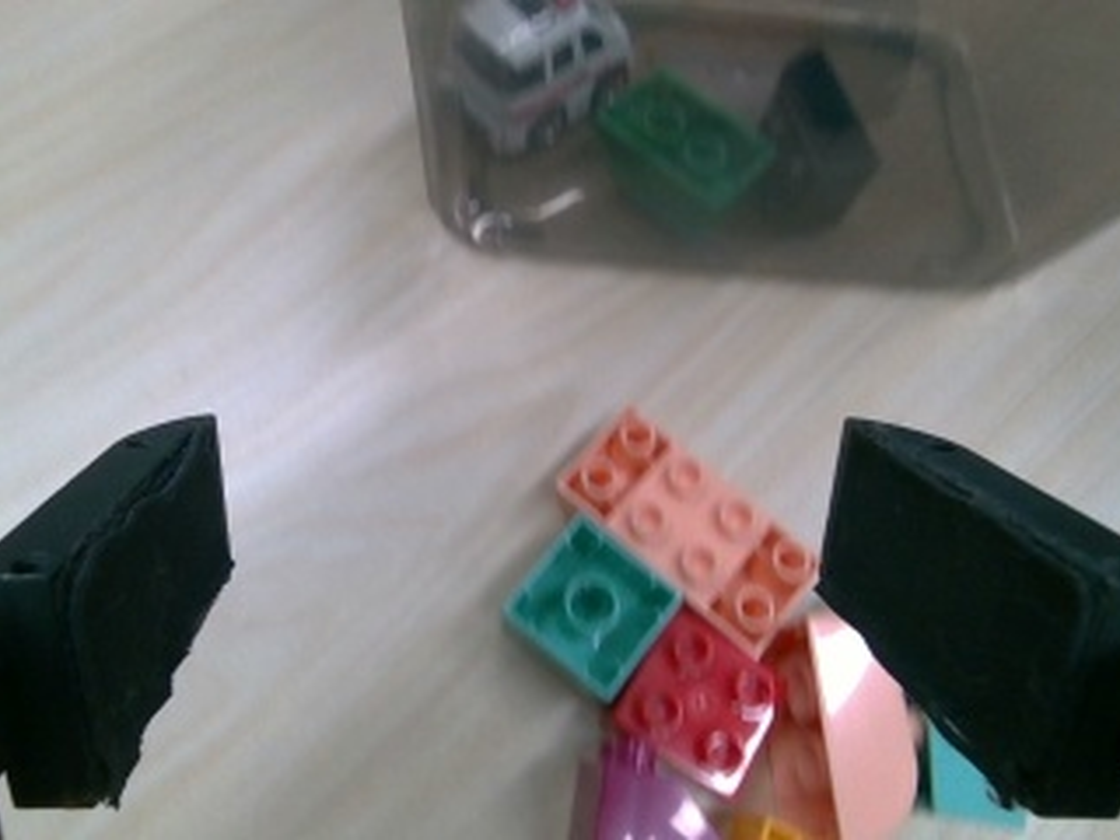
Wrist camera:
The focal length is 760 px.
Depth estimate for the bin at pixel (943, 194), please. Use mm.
255 mm.
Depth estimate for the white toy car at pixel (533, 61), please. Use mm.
231 mm.
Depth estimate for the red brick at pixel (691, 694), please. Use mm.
177 mm.
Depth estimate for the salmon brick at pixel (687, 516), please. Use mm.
194 mm.
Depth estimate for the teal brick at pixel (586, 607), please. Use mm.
187 mm.
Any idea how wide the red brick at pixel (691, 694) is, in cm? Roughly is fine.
3 cm.
